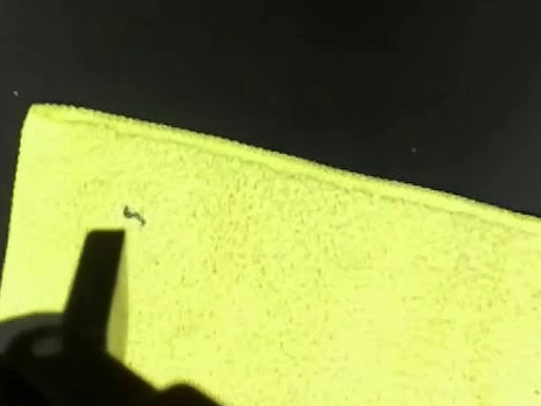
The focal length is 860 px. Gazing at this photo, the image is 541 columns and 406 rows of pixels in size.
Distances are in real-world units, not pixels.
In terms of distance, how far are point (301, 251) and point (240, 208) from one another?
0.091 feet

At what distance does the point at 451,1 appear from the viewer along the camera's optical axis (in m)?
0.300

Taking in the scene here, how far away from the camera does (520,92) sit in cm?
30.8

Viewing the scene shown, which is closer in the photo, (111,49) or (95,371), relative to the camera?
(95,371)

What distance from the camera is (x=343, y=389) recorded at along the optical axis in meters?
0.336

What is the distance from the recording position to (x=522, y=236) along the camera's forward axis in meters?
0.322

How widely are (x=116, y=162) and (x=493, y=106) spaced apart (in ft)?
0.452

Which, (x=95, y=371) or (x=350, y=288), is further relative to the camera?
(x=350, y=288)

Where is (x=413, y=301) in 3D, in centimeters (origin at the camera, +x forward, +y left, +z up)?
(32.8, -5.2, -3.6)

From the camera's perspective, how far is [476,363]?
33.4cm

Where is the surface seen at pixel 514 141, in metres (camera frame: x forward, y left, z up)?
(0.313, -0.086, 0.022)

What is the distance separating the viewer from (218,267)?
325 millimetres

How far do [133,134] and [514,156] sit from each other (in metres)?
0.138

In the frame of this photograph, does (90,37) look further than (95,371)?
Yes

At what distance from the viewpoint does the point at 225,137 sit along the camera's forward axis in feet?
1.026

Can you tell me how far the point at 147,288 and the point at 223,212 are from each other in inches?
1.65

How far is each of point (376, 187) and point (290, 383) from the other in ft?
0.272

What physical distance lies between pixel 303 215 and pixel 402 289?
46mm

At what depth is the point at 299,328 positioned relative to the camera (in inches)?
13.01

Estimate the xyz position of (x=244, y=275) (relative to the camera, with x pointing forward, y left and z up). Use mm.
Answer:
(326, 10, -27)

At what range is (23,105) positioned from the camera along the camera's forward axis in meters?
0.310
